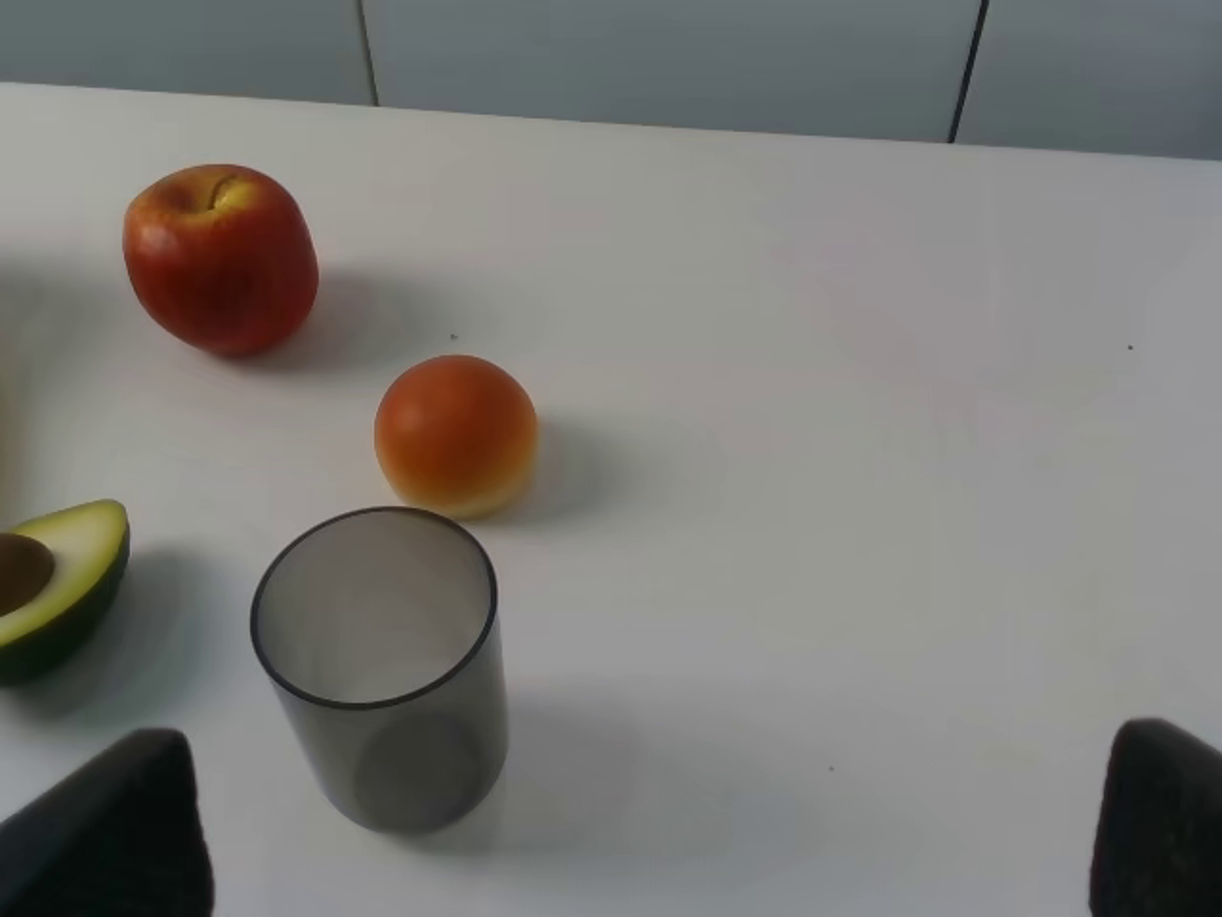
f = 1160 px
Input: Before I pick it up, is the grey translucent cup wider than 0.1 m? True or false?
Output: False
Input: Estimate how far from the lens the grey translucent cup is. Tell me briefly.
Output: 0.396 m from the camera.
Input: Before I go further, how long is the grey translucent cup? Tell me briefly.
Output: around 0.105 m
